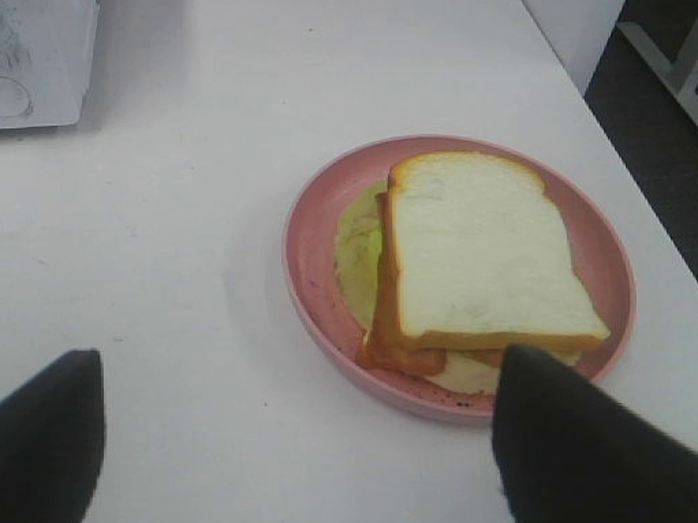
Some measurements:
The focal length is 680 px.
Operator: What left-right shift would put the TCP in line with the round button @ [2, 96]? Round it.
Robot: 0.20 m to the left
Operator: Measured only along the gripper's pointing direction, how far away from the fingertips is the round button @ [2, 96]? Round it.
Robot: around 0.38 m
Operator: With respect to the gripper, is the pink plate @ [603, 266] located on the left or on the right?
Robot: right
